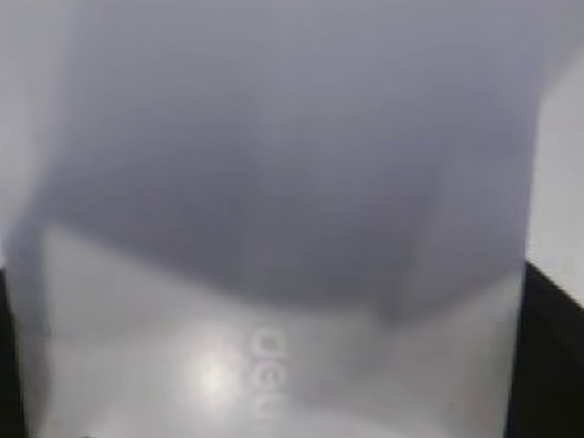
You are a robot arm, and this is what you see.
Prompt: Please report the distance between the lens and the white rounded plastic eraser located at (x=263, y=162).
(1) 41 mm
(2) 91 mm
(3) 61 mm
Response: 2

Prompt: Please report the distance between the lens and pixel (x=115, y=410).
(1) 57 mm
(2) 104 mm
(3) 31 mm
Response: 2

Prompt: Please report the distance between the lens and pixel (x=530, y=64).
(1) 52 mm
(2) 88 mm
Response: 2

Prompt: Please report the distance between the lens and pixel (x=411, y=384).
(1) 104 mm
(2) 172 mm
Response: 1

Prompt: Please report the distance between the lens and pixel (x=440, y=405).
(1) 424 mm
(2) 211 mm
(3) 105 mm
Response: 3

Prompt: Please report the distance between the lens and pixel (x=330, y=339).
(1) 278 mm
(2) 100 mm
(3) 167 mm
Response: 2

